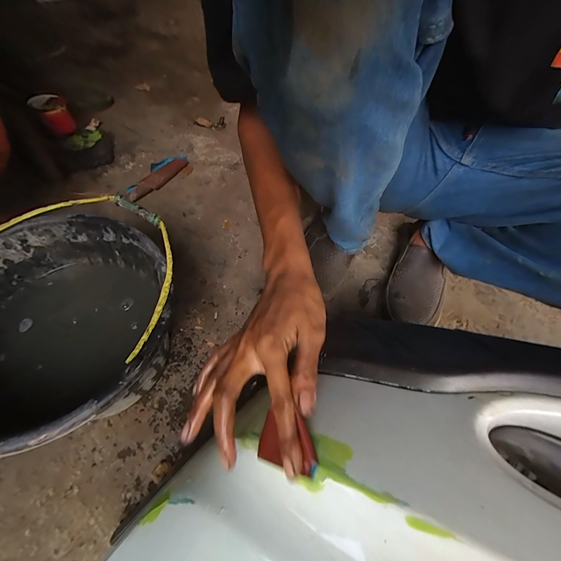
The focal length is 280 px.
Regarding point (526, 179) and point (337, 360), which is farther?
point (526, 179)

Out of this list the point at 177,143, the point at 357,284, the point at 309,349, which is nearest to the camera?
the point at 309,349

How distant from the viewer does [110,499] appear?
1.247ft

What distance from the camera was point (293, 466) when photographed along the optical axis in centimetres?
20.6

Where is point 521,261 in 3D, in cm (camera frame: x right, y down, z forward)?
(28.8, -2.2, 33.1)

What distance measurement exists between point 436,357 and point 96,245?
1.535 feet

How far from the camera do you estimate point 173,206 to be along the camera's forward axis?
0.667 m

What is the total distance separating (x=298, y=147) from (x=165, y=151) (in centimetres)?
65.0

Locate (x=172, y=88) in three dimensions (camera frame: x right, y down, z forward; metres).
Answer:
(-0.354, -0.631, 0.911)

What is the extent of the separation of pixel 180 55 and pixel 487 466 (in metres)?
1.304

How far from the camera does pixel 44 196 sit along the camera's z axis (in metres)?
0.674

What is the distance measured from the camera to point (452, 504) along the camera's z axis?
162 millimetres

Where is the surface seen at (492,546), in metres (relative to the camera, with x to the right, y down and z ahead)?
(0.108, 0.135, 0.141)

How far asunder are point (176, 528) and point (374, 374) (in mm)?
236

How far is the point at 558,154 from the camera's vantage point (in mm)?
314

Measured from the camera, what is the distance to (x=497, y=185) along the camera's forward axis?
1.163 feet

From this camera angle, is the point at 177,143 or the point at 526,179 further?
the point at 177,143

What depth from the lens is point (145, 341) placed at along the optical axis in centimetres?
30.3

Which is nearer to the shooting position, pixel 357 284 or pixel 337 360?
pixel 337 360

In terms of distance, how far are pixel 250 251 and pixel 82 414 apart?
41.6 cm

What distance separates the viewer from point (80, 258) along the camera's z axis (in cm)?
43.0

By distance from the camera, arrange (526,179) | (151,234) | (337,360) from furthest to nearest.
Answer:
(151,234) > (526,179) > (337,360)

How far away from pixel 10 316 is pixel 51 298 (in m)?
0.051
